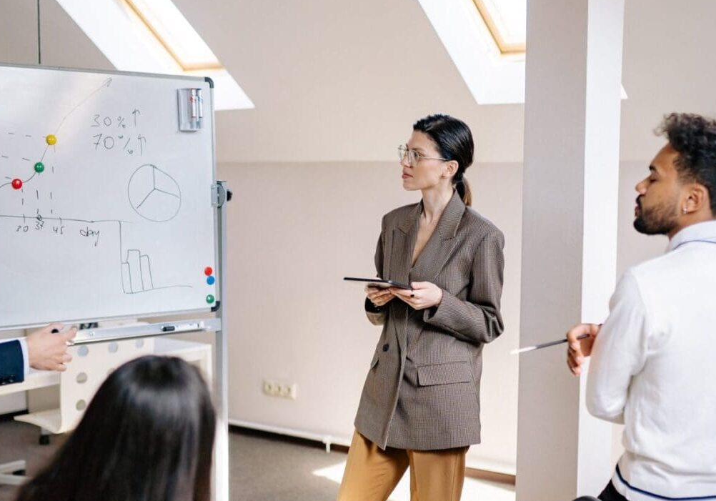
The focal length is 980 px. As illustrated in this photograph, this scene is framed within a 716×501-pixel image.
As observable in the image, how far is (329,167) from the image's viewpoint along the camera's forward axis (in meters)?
5.15

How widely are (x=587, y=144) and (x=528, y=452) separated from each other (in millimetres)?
859

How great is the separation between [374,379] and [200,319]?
24.4 inches

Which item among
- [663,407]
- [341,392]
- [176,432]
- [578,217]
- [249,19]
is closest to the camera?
[176,432]

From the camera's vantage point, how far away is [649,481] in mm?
1893

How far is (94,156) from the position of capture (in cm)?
291

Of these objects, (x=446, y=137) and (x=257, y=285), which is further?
(x=257, y=285)

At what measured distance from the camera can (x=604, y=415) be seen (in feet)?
6.47

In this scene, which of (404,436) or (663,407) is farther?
(404,436)

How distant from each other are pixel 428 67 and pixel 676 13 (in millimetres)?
1094

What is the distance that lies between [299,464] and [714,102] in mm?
2647

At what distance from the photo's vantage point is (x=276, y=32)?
4.36 meters

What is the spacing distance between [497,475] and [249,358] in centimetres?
163

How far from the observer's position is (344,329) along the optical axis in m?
5.14

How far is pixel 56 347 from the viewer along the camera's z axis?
2.30 metres

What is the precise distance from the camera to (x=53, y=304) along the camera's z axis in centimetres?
284

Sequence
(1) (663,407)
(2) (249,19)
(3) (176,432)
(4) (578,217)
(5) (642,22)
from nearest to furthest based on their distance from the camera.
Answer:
1. (3) (176,432)
2. (1) (663,407)
3. (4) (578,217)
4. (5) (642,22)
5. (2) (249,19)

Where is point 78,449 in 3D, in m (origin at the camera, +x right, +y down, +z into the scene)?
(-0.32, 0.23, 1.12)

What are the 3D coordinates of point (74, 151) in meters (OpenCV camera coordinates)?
(-0.82, -0.29, 2.87)

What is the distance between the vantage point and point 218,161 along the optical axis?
568 cm

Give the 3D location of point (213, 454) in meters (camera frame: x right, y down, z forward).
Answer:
(-0.18, 0.25, 1.18)

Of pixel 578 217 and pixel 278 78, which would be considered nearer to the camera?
pixel 578 217

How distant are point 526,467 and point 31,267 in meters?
1.51
